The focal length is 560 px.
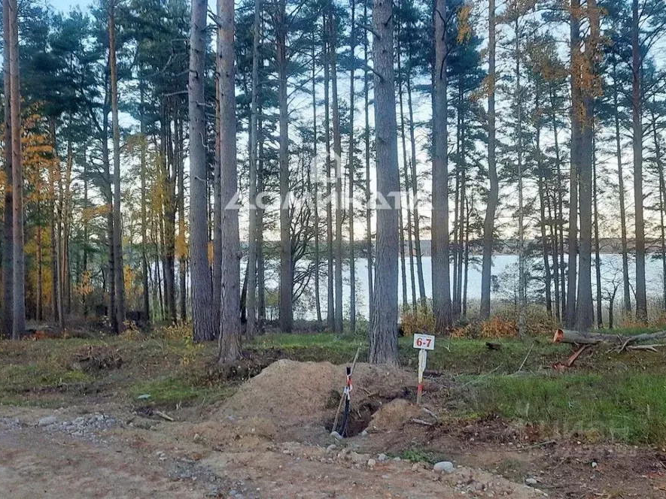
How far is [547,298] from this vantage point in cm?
2766

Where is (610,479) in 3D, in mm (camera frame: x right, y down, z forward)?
(2313, 1921, 4686)

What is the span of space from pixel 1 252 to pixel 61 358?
1891cm

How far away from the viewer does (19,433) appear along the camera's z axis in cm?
664

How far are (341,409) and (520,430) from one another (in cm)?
248

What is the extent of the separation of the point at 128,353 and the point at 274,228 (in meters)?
14.6

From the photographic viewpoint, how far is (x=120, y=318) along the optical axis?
19151mm

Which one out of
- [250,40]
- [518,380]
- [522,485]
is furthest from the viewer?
[250,40]

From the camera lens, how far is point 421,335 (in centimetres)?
762

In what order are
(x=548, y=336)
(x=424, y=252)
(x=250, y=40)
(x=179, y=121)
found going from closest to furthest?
(x=548, y=336), (x=250, y=40), (x=179, y=121), (x=424, y=252)

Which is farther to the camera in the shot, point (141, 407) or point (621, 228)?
point (621, 228)

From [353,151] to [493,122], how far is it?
24.4 feet

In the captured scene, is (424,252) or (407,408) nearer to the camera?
(407,408)

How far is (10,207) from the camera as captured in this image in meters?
17.5

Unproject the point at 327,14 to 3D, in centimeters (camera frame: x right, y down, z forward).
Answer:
(-19, -837, 1992)

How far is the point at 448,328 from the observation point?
16048mm

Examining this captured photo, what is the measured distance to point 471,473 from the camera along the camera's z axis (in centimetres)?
490

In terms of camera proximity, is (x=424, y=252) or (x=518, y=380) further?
(x=424, y=252)

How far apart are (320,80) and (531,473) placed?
18.6m

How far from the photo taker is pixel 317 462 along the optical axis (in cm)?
545

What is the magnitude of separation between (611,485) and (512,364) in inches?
248

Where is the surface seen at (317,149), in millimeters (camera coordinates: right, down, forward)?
(-650, -4305, 24167)

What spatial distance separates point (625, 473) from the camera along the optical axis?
15.7 feet
